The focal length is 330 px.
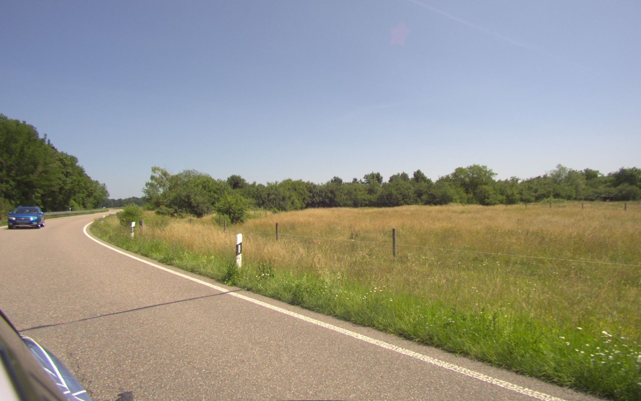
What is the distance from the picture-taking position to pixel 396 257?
14.2m

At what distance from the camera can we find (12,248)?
11.1 meters

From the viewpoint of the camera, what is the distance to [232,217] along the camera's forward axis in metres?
35.0

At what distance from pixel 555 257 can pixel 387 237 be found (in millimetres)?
9906

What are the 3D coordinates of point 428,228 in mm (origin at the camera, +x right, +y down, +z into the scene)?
(7543, 1893, 22153)

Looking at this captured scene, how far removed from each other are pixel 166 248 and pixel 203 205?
4136 centimetres

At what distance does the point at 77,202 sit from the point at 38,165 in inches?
1389

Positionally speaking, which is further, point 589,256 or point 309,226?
point 309,226

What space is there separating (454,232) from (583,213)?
31.5 metres

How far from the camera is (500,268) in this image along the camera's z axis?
38.4 feet

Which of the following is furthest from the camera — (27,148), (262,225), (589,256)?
(27,148)

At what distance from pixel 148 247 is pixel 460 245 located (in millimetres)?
13721

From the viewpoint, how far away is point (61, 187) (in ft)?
175

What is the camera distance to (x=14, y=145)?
124 feet

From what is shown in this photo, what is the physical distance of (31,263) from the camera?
27.6ft

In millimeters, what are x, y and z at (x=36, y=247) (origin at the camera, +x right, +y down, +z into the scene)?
(-9673, 1632, 11548)

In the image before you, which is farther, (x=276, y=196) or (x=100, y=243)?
(x=276, y=196)

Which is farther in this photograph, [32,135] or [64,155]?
[64,155]

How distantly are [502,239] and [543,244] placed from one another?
2.29 m

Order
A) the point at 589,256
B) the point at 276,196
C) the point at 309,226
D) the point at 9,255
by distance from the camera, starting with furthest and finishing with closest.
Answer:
1. the point at 276,196
2. the point at 309,226
3. the point at 589,256
4. the point at 9,255

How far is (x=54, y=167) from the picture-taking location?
43869mm

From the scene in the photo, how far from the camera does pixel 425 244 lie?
16157 millimetres

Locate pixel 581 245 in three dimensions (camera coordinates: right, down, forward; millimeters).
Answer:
(10791, 1816, 13498)
